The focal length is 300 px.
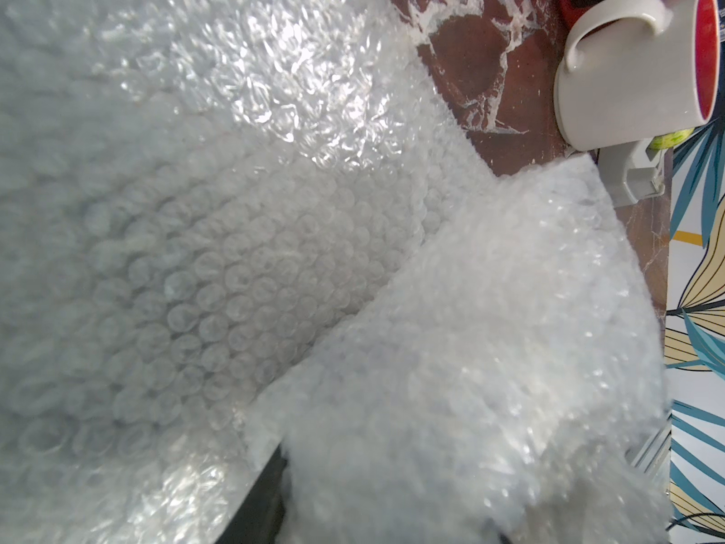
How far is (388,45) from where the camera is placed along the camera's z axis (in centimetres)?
15.3

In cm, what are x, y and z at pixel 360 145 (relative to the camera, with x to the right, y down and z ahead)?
(-0.1, -5.6, 14.5)

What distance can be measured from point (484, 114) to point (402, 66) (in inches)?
2.96

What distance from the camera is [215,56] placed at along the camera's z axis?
108mm

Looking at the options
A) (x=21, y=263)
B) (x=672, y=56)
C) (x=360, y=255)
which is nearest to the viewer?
(x=21, y=263)

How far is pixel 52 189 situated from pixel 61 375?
52mm

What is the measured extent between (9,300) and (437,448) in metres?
0.122

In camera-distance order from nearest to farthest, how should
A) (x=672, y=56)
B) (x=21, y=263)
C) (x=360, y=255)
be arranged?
(x=21, y=263) < (x=360, y=255) < (x=672, y=56)

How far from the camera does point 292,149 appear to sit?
126mm

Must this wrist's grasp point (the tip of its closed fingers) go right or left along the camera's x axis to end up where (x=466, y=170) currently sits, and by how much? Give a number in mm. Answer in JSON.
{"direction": "right", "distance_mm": 67}

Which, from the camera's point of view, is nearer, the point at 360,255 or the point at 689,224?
the point at 360,255

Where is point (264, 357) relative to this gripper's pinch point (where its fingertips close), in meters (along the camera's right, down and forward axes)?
(-0.039, -0.017, 0.030)

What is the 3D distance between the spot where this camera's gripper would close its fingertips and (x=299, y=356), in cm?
4.9

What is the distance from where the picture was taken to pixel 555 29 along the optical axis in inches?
9.89

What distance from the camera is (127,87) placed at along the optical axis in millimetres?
95

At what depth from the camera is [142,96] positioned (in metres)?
0.097

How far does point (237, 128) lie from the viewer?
0.114m

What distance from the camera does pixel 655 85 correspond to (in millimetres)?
204

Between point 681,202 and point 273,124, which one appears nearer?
point 273,124

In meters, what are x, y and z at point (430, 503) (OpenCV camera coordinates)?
(0.015, 0.047, 0.067)

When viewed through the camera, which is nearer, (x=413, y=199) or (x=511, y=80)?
(x=413, y=199)

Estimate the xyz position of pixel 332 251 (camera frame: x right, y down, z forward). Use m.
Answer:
(-0.014, -0.009, 0.140)

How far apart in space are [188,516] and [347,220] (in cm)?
12.6

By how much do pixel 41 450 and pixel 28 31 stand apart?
112 millimetres

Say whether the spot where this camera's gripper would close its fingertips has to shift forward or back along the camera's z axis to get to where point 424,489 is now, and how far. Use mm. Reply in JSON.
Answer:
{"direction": "back", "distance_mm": 27}

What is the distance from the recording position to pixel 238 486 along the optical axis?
0.123 metres
